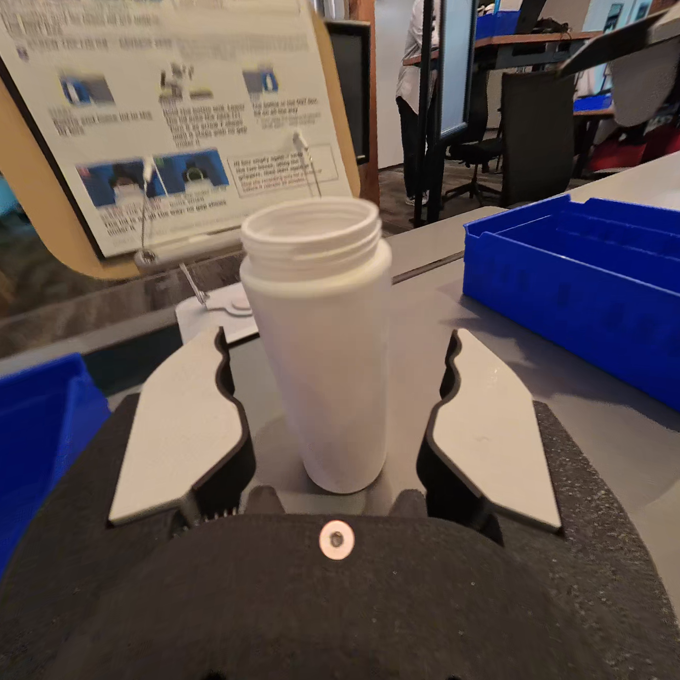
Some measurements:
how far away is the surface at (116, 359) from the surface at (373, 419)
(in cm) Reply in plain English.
The surface at (116, 359) lies at a distance from the surface at (373, 419) of about 38.7 cm.

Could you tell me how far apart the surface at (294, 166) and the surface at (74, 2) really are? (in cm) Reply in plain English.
Going straight from the surface at (294, 166) to the surface at (74, 2) covers 21.0 cm.

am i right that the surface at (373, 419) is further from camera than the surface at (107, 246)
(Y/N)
N

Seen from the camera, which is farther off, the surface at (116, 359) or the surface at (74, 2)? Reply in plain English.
Of the surface at (116, 359) and the surface at (74, 2), the one sitting further away is the surface at (116, 359).

